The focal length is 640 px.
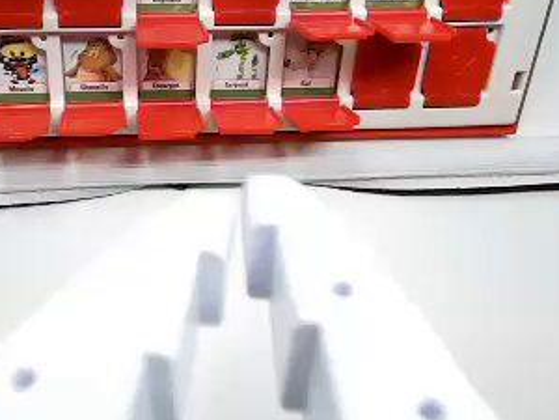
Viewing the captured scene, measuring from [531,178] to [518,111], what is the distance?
0.121 feet

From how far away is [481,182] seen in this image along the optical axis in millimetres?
330

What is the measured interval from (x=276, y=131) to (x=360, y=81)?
4.3 centimetres

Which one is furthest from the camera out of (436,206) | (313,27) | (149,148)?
(436,206)

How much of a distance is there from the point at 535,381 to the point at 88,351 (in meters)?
0.288

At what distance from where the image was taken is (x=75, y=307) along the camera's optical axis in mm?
72

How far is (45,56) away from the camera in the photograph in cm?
25.5

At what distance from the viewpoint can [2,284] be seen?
0.276 metres

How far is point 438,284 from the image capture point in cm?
32.0

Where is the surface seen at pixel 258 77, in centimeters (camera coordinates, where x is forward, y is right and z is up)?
(28.4, -0.9, 5.9)

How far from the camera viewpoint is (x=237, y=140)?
29.6 cm

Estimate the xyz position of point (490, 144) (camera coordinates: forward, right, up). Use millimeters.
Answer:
(326, 98, 32)

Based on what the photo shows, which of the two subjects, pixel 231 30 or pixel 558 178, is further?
pixel 558 178

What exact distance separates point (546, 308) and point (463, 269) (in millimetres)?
40

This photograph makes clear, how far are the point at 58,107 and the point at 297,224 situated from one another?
0.204 m

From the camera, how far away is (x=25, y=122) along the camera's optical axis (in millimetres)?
255

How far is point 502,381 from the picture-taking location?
0.314m

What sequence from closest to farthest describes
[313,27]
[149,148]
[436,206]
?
[313,27] < [149,148] < [436,206]

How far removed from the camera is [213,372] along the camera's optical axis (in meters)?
0.293

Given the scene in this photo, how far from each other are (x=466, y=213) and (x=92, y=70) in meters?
0.191

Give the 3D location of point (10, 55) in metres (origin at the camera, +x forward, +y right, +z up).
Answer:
(0.251, -0.112, 0.064)

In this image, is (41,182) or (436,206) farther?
(436,206)
